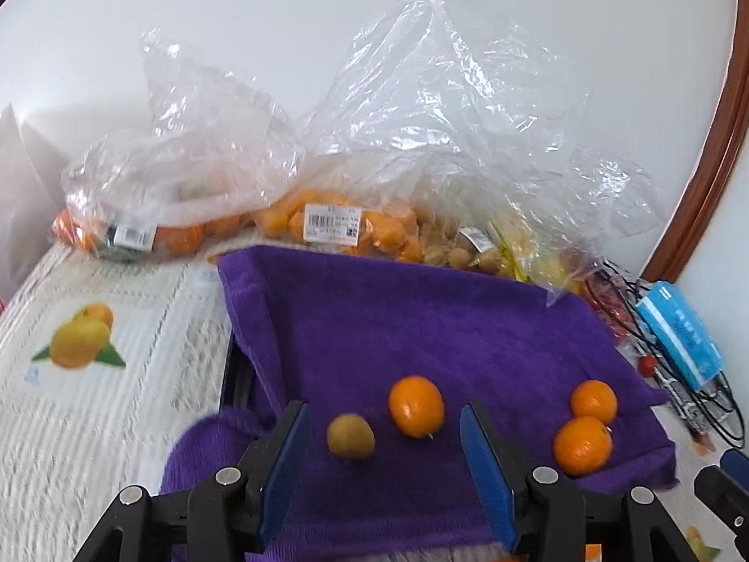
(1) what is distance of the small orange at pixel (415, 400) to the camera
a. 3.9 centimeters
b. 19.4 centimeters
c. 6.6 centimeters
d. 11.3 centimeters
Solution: b
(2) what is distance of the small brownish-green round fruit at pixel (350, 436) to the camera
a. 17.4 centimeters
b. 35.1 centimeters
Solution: a
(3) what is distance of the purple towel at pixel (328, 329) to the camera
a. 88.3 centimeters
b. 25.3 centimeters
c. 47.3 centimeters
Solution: b
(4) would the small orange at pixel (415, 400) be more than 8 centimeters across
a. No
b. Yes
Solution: a
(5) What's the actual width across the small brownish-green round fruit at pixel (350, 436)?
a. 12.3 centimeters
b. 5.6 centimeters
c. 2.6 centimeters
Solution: c
